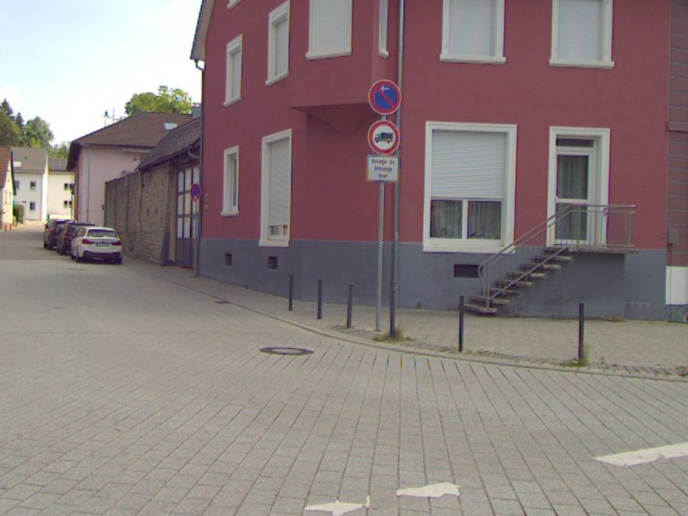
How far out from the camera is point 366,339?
523 inches

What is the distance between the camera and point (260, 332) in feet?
44.4

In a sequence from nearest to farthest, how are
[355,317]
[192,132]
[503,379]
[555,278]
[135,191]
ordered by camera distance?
[503,379], [355,317], [555,278], [192,132], [135,191]

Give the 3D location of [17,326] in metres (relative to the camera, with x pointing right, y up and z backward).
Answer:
(-5.17, -1.05, -12.58)

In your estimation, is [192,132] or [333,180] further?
[192,132]

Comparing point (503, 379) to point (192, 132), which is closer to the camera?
point (503, 379)

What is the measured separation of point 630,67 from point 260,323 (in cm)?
1115

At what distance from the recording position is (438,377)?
385 inches

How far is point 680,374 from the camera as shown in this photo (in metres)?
11.2

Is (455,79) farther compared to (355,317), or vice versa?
(455,79)

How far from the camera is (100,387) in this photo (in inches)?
320

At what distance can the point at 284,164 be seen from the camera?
20.8 m

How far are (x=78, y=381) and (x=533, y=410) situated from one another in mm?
4456

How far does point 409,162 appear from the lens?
63.4 feet

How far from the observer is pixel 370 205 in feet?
63.4

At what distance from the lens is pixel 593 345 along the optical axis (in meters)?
13.5

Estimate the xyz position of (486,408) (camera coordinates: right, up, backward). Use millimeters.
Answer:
(1293, -1352, -8169)

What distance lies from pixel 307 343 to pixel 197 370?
3.20 metres

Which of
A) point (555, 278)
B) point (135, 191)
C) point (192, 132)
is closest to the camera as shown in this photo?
point (555, 278)

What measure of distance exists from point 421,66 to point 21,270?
1327cm

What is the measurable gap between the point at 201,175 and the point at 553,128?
1192cm

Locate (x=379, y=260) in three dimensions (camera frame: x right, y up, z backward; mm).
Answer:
(728, -46, -19193)

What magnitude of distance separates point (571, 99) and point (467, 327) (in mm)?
7604
